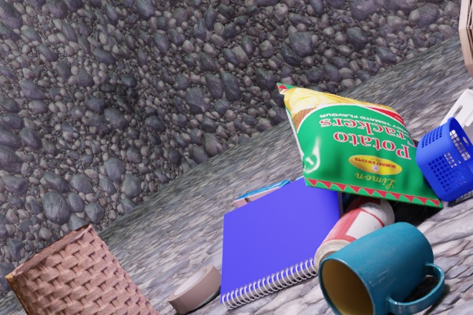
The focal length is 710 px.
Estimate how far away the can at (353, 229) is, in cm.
89.7
